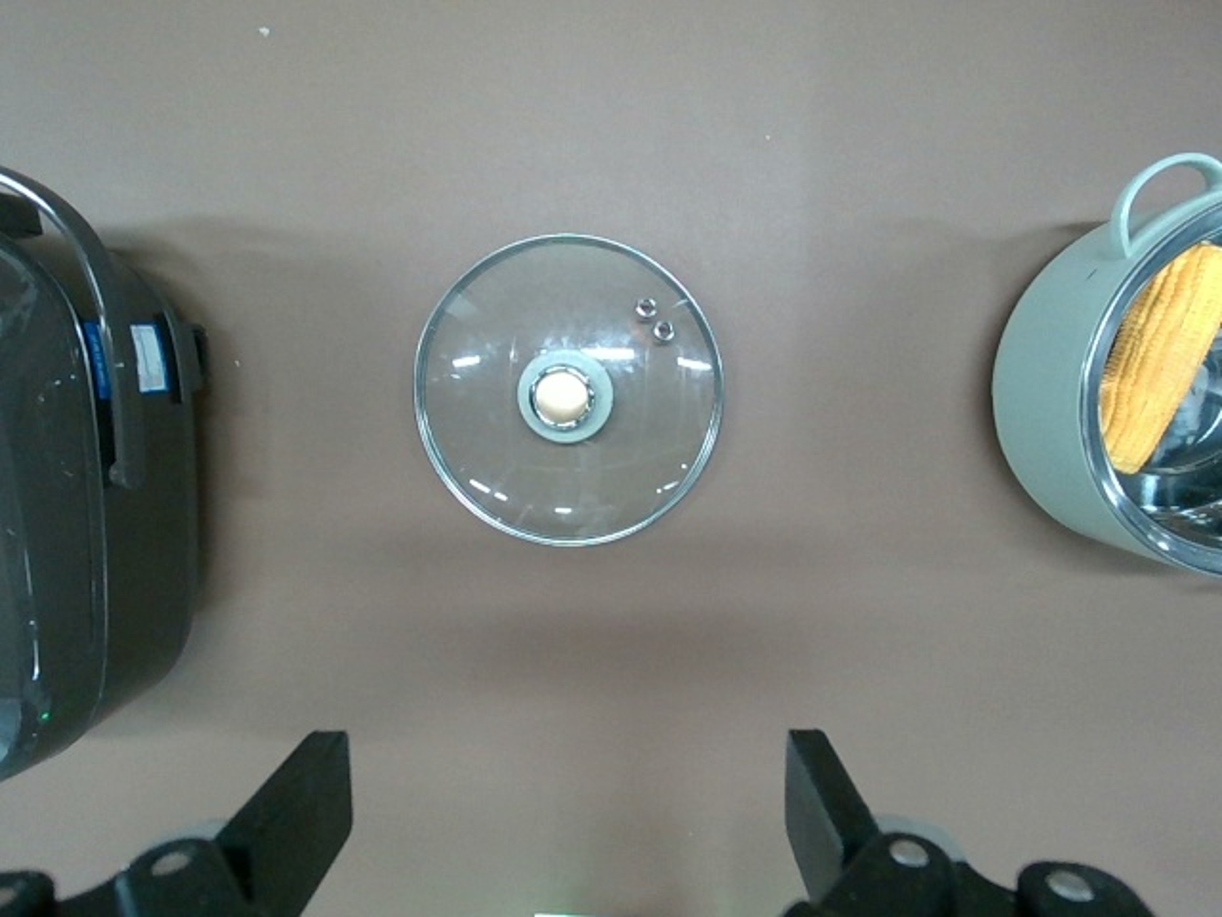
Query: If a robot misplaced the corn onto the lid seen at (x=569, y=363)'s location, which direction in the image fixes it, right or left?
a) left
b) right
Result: b
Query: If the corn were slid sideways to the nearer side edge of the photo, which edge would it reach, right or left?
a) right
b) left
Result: a
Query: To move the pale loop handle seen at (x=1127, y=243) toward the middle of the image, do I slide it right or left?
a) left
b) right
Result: a
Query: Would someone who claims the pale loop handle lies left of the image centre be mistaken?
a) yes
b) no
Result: a
